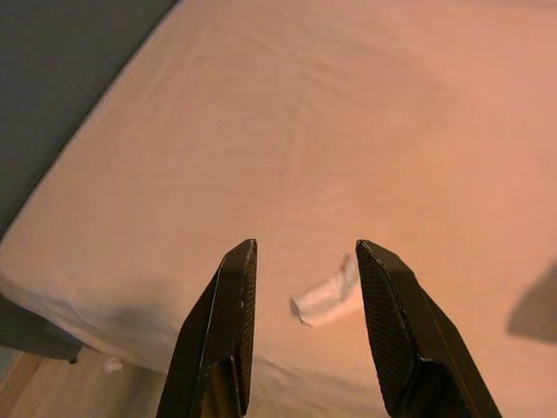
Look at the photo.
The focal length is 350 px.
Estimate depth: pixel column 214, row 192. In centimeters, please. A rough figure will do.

51 cm

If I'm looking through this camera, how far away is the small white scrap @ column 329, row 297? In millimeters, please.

404 mm

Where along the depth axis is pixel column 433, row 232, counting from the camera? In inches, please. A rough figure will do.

17 in

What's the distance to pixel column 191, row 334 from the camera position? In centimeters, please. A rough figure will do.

7 cm

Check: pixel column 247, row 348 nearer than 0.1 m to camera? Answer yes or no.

yes

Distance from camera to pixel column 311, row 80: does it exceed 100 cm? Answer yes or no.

no

